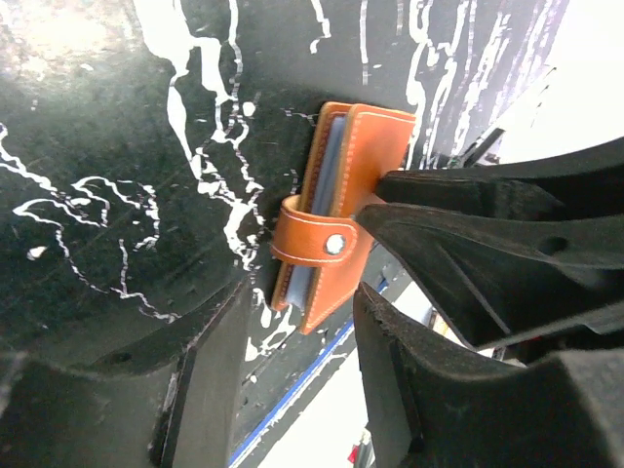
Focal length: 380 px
point x=441, y=139 vs point x=220, y=410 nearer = point x=220, y=410
point x=258, y=174 to point x=608, y=301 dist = 12.3cm
point x=608, y=301 z-depth = 11.8cm
closer one (point x=475, y=236, point x=181, y=122) = point x=181, y=122
point x=215, y=358 depth (from camera) = 9.4cm
